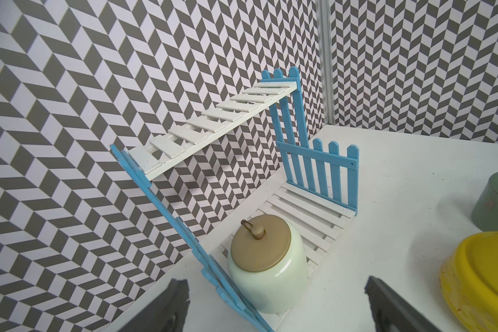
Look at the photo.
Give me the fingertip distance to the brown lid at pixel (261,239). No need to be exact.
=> 0.20 m
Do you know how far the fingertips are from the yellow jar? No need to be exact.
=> 0.29 m
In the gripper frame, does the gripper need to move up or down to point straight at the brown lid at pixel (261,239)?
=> down
